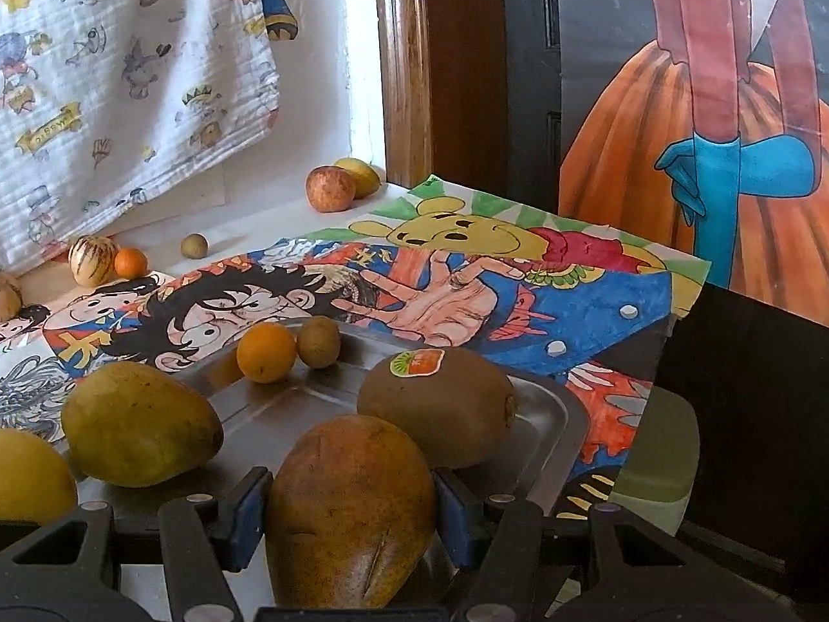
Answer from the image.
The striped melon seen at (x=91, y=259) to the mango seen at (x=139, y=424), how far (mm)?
It comes to 297 millimetres.
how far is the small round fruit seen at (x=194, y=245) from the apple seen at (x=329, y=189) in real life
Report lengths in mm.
Close to 188 millimetres.
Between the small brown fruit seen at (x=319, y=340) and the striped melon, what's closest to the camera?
Looks like the small brown fruit.
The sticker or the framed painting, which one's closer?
The sticker, it seems.
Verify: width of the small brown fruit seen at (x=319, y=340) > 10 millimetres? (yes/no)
Yes.
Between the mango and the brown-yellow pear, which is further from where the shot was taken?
Probably the mango.
